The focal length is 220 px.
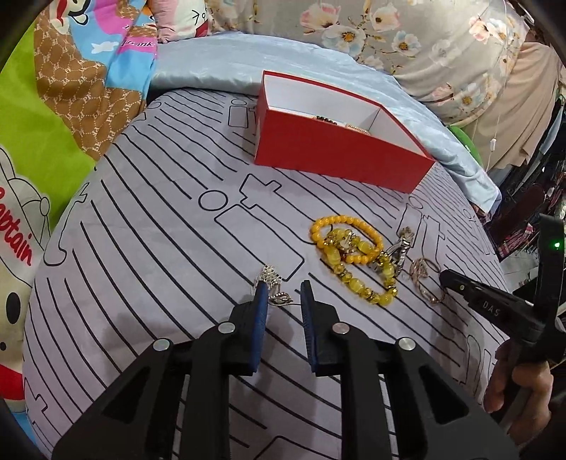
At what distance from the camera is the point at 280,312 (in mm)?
142

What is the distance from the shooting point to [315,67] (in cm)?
53.2

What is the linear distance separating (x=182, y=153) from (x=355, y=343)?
231 mm

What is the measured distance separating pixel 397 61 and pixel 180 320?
1.39m

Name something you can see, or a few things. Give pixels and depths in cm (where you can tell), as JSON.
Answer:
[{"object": "red box", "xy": [340, 149], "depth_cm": 21.3}, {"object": "silver earring", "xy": [273, 287]}]

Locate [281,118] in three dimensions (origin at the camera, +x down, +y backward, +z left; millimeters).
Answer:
(-102, -181, 2)

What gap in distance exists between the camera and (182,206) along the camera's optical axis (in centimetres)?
16.9

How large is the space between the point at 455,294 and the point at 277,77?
0.40 metres

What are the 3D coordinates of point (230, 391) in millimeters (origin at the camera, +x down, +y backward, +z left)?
(99, -103, 32)

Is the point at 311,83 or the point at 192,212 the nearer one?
the point at 192,212

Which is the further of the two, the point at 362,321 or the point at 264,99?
the point at 264,99

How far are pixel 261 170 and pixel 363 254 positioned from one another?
13.1 cm

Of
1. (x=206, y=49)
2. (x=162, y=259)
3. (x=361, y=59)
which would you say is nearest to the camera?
(x=162, y=259)

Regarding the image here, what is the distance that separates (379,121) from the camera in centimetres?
34.7

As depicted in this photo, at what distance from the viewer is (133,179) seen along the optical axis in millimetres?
170

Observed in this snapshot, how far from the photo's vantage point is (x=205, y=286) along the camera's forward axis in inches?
5.45

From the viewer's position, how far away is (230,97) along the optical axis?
322mm

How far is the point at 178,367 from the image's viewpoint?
62mm
